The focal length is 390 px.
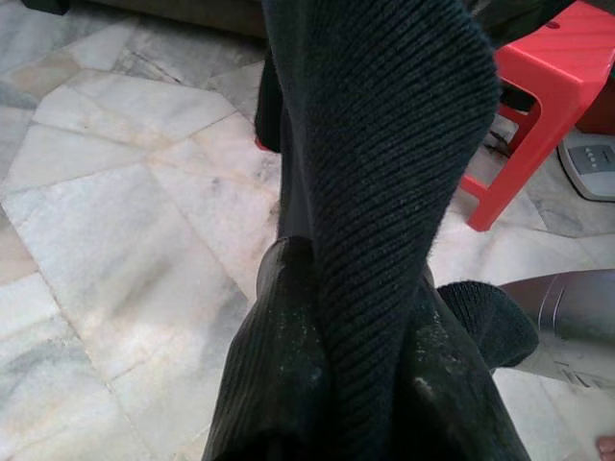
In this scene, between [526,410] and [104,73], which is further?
[104,73]

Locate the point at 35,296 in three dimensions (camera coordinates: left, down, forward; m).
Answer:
(0.580, 0.141, 0.808)

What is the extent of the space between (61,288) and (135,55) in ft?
2.415

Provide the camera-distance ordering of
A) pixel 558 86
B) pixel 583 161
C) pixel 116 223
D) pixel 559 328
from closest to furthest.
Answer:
pixel 559 328, pixel 558 86, pixel 116 223, pixel 583 161

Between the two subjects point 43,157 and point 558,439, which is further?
point 43,157

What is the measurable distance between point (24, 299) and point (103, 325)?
0.585ft

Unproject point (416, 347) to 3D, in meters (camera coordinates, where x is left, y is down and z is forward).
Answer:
(-0.015, 0.017, 0.057)

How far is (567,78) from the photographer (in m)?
0.681

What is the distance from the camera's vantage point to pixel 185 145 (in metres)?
1.025

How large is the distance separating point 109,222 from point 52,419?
414mm

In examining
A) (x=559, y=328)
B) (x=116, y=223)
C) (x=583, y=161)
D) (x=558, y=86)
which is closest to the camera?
(x=559, y=328)

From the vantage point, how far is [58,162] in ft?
3.158

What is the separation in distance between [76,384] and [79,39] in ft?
3.303

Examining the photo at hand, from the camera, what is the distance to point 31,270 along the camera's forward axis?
2.734ft

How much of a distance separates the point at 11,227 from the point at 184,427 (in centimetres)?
60.2

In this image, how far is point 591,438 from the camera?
81.0 cm

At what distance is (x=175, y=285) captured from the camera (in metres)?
0.848

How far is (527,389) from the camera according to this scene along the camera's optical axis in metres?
0.836

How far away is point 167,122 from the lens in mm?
1054

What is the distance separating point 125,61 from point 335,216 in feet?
4.327

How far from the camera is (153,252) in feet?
2.886

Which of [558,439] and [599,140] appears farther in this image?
[599,140]

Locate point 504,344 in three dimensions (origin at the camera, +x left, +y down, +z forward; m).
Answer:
(-0.059, 0.035, 0.118)
